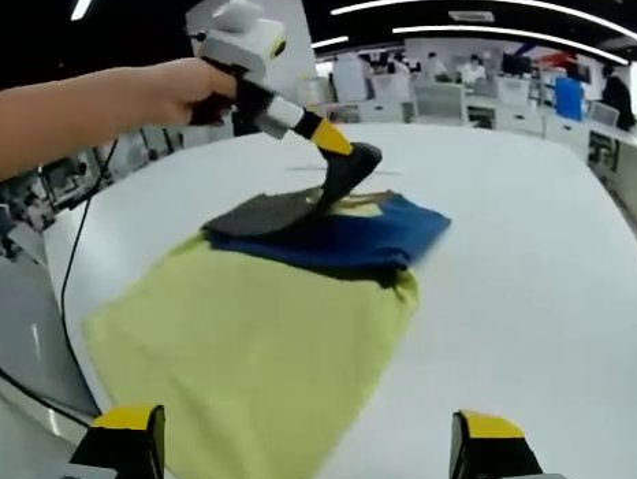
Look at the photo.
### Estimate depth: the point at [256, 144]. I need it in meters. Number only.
1.139

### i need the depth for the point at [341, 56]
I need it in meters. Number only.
2.264

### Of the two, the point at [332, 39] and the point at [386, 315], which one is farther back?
point at [332, 39]

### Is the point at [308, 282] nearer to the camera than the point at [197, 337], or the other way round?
point at [197, 337]

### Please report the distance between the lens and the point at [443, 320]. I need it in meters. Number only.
0.211

